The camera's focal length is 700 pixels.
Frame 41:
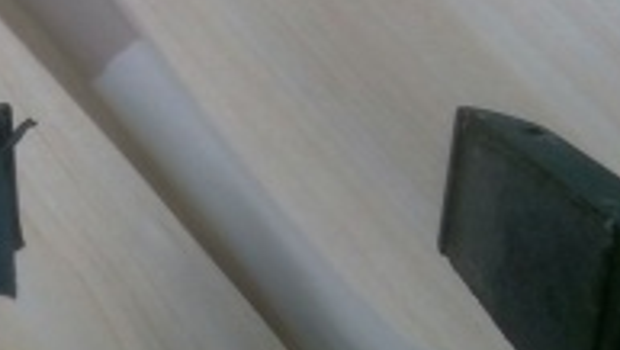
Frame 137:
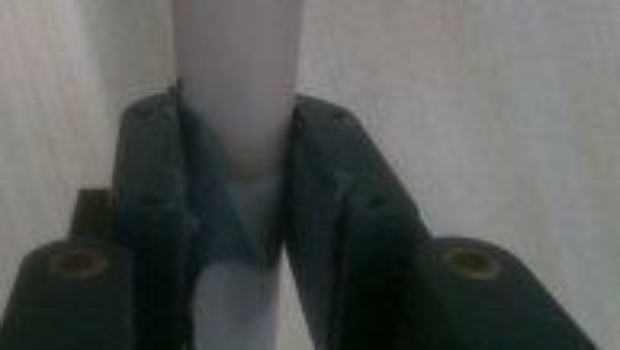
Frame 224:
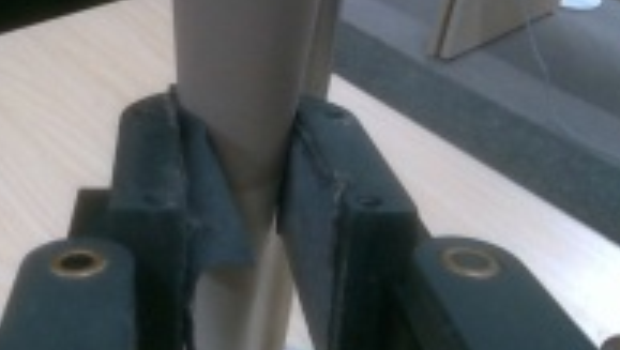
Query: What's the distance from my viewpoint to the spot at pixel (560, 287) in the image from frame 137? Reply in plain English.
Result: Relative to the camera, the spot at pixel (560, 287) in the image from frame 137 sits at a depth of 16.5 cm.
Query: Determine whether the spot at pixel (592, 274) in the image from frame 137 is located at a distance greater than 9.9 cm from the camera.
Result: yes
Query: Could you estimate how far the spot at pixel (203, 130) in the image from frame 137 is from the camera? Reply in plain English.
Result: The depth at the spot at pixel (203, 130) in the image from frame 137 is 9.3 cm.
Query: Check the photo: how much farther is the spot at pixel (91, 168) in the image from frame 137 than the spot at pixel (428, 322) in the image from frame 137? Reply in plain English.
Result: Relative to the camera, the spot at pixel (91, 168) in the image from frame 137 is deeper than the spot at pixel (428, 322) in the image from frame 137 by 6.1 cm.
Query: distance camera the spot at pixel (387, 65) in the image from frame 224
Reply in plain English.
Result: The spot at pixel (387, 65) in the image from frame 224 has a depth from the camera of 207.5 cm.
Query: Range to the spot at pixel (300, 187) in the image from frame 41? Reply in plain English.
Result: The z-distance from the camera to the spot at pixel (300, 187) in the image from frame 41 is 16.2 cm.
